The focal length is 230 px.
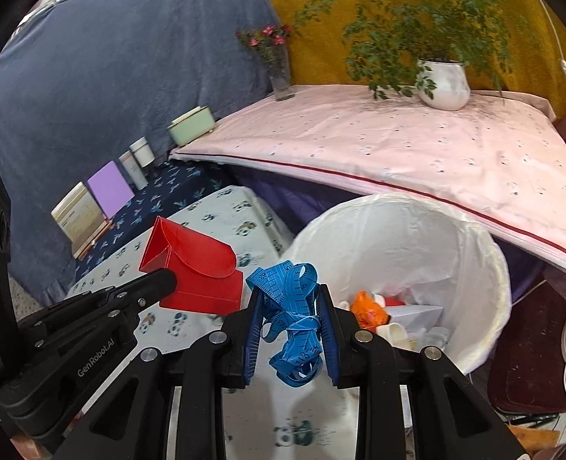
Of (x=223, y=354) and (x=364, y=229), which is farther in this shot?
(x=364, y=229)

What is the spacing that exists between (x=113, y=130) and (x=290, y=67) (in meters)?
0.912

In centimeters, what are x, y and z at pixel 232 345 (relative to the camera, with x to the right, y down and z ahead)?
(-1.8, 4.1, 7.4)

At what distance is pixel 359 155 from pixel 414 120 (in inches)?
9.13

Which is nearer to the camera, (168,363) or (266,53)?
(168,363)

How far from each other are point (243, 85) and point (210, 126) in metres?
0.355

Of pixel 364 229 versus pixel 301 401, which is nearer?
pixel 301 401

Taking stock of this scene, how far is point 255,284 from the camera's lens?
113mm

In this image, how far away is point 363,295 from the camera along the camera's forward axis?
1.124ft

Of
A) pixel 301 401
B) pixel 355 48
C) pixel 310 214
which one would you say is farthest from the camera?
pixel 310 214

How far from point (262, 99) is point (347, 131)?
0.846 metres

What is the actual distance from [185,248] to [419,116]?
0.562 m

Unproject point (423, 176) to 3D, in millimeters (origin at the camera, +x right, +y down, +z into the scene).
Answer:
(190, -74, 267)

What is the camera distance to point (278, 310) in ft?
0.347

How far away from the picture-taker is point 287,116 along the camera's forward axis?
2.276ft

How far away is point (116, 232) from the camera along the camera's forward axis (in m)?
0.657

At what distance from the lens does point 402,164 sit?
300 mm

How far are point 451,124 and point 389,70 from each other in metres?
0.205

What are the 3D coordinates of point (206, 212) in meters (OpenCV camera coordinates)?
(-0.155, -0.036, 0.453)

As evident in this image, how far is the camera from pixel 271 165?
0.457m

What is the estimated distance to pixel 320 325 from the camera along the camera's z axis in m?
0.097

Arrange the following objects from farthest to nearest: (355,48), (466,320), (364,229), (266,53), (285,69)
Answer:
(285,69) > (266,53) > (355,48) > (364,229) > (466,320)

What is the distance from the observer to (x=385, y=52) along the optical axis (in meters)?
0.398
